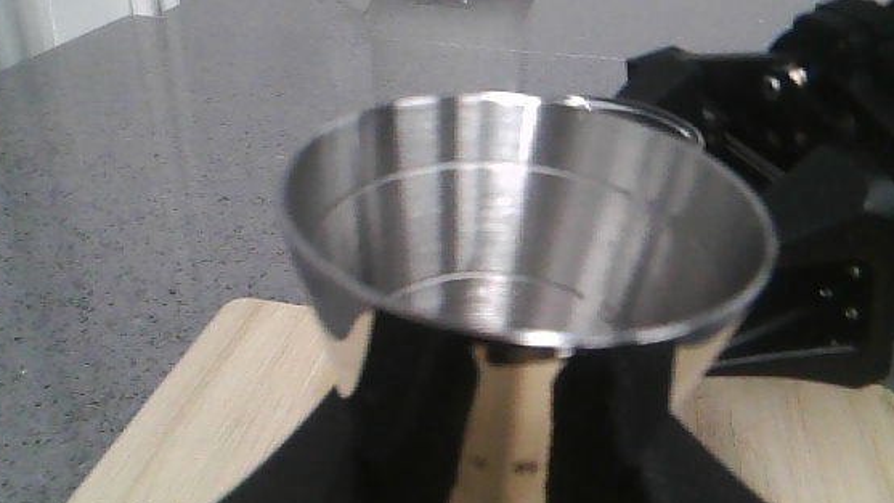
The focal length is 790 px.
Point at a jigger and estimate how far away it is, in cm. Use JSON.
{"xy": [530, 269], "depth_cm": 11.6}
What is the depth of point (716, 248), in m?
0.093
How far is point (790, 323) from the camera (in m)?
0.176
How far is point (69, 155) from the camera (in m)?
0.485
